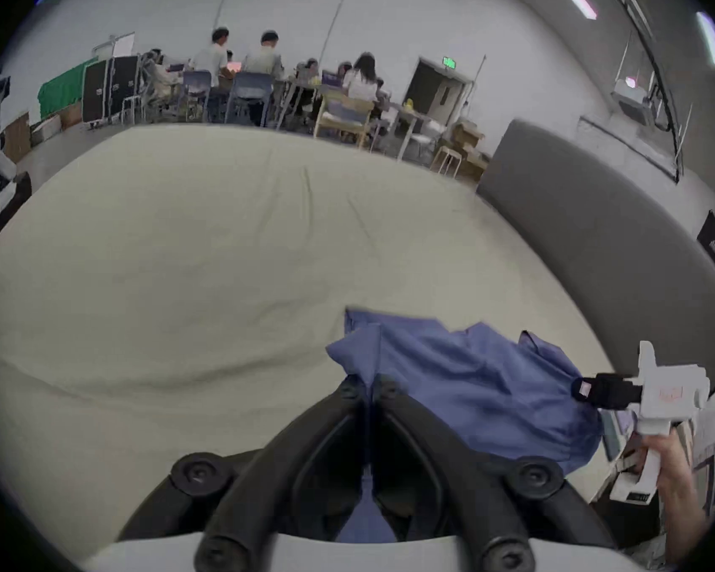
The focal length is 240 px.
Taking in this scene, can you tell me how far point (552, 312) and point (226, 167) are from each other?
1021mm

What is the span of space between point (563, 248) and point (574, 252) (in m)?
0.06

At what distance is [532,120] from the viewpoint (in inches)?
186.68

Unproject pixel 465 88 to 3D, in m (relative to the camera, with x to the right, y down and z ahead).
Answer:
(2.682, -4.967, 4.231)

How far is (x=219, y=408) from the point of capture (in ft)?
0.68

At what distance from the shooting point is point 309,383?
10.27 inches

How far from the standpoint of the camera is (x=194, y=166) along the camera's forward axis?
20.52 inches

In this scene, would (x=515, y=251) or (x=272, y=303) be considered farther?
(x=515, y=251)

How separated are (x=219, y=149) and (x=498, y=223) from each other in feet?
3.76

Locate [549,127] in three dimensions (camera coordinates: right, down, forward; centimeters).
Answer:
(613.5, -502.5, 482.2)

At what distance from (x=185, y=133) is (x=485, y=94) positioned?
6965 mm

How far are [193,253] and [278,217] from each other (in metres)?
0.19

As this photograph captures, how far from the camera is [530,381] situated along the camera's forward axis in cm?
31.4

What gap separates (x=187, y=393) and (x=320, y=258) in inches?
11.57

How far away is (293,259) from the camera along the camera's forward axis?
39.0cm

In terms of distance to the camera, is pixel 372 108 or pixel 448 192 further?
pixel 372 108

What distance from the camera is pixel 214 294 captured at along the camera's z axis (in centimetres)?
29.7

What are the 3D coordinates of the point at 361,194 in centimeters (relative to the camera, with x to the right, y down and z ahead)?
(1.1, -25.8, 64.8)

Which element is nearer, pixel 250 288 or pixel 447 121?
pixel 250 288

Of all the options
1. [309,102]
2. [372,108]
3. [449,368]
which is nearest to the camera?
[449,368]

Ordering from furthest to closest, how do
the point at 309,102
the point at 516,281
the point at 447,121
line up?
1. the point at 447,121
2. the point at 309,102
3. the point at 516,281

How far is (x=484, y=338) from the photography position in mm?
375

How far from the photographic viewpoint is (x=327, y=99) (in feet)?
6.74
